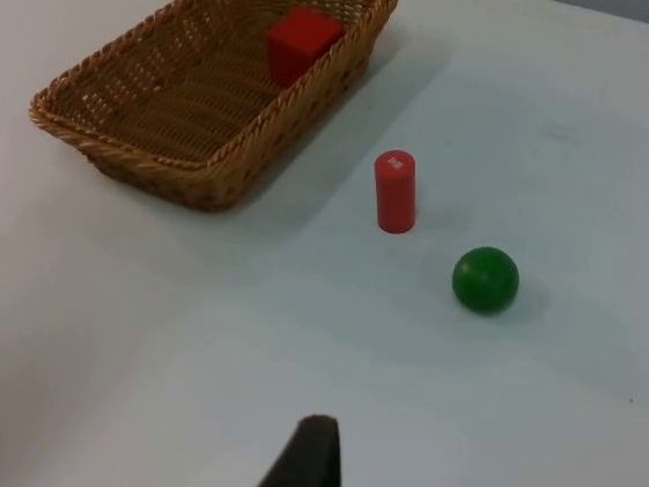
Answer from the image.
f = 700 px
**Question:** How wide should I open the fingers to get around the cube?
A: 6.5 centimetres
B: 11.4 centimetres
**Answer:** A

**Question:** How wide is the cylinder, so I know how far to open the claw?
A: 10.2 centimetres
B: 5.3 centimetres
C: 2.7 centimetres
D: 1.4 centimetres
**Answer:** C

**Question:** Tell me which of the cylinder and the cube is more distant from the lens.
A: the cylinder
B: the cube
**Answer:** B

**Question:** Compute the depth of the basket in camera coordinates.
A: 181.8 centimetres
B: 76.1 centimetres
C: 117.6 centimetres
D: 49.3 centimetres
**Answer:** D

